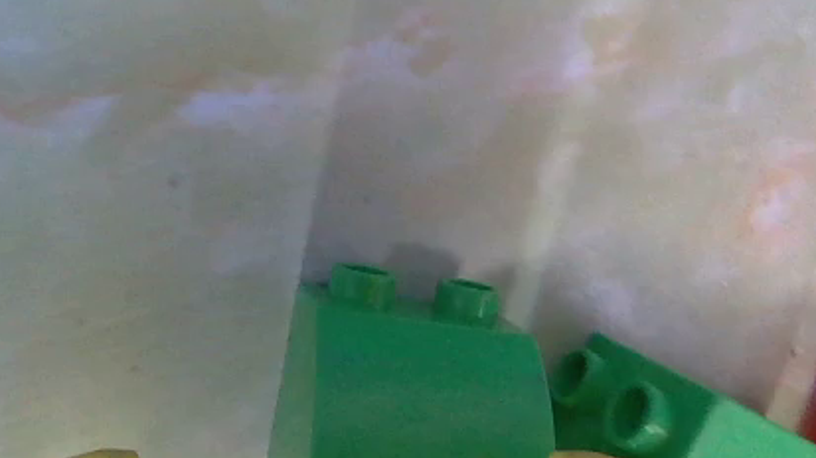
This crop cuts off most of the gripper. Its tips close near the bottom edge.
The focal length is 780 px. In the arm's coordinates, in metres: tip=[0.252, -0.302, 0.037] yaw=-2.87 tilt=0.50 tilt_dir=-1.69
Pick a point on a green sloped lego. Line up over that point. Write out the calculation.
Green sloped lego: pixel (411, 437)
Going straight down, the gripper lands at: (340, 441)
Offset right in the picture ≈ 0.009 m
Offset up in the picture ≈ 0.001 m
Picture right, in the arm's axes = (cos(yaw), sin(yaw)) = (cos(-2.87), sin(-2.87)) = (-0.963, -0.268)
Picture up, in the arm's axes = (-sin(yaw), cos(yaw)) = (0.268, -0.963)
Move = offset right × picture right + offset up × picture up = 0.009 × (-0.963, -0.268) + 0.001 × (0.268, -0.963) = (-0.008, -0.003) m
Target = tip + move = (0.252, -0.302) + (-0.008, -0.003) = (0.244, -0.305) m
Distance to move = √((-0.008)² + (-0.003)²) = 0.009 m
Lined up before moving (within 0.02 m)? 0.009 < 0.02, so yes
